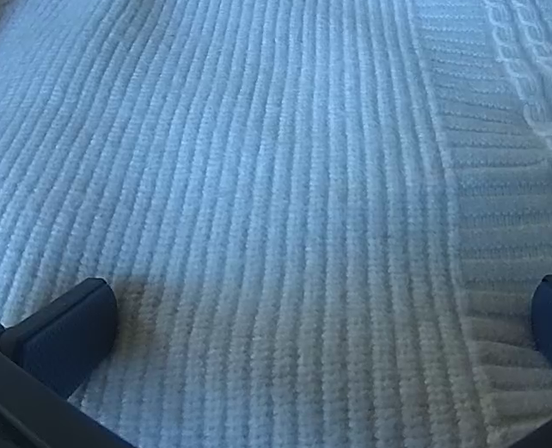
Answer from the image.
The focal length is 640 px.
What's the camera depth reading for point (183, 167)?

17.7 centimetres

What's the camera depth reading for point (28, 334)?

10.7 centimetres

What's the camera depth reading for point (195, 434)?

12.5 centimetres

What's the camera depth reading for point (340, 356)?

13.5 centimetres

What's the camera depth reading for point (536, 234)?

15.4 centimetres

What's the camera depth reading for point (75, 68)?

21.1 centimetres

